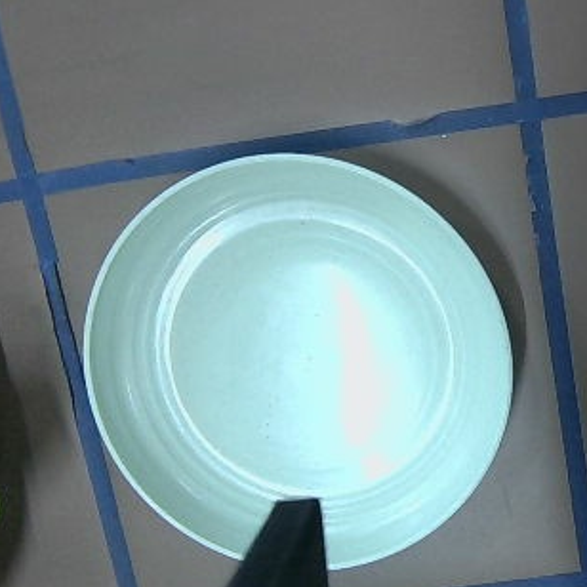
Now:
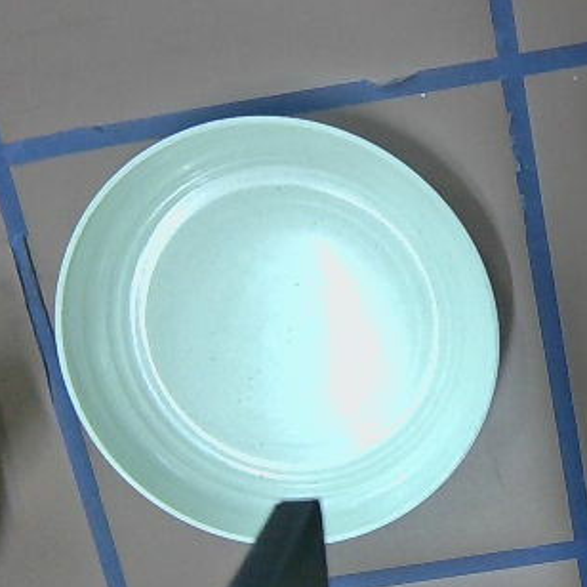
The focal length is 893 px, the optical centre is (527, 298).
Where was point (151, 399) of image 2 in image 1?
[173, 424]
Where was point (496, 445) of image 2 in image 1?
[506, 475]
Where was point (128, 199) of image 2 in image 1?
[158, 230]
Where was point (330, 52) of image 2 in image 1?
[356, 93]
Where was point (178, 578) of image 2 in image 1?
out of view
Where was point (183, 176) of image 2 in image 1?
[212, 209]
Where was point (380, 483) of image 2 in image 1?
[393, 510]
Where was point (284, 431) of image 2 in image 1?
[301, 458]
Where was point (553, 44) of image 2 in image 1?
[571, 90]
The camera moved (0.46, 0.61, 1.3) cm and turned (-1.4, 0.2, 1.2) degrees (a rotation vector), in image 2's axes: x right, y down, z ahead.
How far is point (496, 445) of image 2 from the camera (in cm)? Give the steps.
In image 1: (506, 475)
Lens distortion: small
With the camera's turn undone = (506, 475) rotated by (1.4, -0.2, -1.2) degrees = (506, 453)
Shift in x = 506 - 496 = 10 px
Pixels from centre = 506 - 527 = -21 px
Depth = (focal length × move right - pixels from centre × move ahead) / shift = (893 × 0.46 - (-21) × 1.3) / 10 = (410.78 - (-27.3)) / 10 = 438.08 / 10 = 43.8 cm
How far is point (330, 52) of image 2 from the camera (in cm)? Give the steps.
In image 1: (356, 93)
Lens distortion: small
With the camera's turn undone = (356, 93) rotated by (1.4, -0.2, -1.2) degrees = (347, 73)
Shift in y = 73 - 52 = 21 px
Pixels from centre = 73 - 298 = -225 px
Depth = (focal length × move down - pixels from centre × move ahead) / shift = (893 × 0.61 - (-225) × 1.3) / 21 = (544.73 - (-292.5)) / 21 = 837.23 / 21 = 39.9 cm
